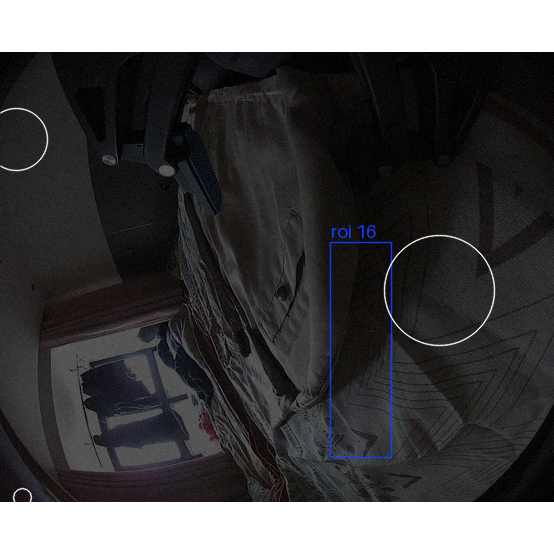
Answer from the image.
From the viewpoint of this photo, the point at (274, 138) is 6 in away.
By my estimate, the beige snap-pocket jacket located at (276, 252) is 7 in from the camera.
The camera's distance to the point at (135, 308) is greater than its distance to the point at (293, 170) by 58 in.
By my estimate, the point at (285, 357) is 9 in from the camera.
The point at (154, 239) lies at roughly 73 in from the camera.
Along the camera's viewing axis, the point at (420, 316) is 3 in out.
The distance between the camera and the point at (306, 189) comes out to 4 in.
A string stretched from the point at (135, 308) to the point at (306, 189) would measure 80 in.
